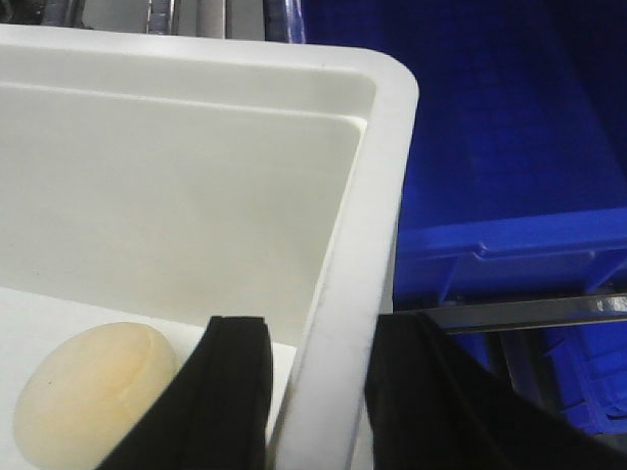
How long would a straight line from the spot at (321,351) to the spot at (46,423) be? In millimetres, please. 229 millimetres
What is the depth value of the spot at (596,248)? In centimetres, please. 29.8 centimetres
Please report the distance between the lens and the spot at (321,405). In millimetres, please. 104 millimetres
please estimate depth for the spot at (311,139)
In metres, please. 0.179 metres
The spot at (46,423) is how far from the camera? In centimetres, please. 27.5 centimetres
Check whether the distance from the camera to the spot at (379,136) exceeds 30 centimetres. nope
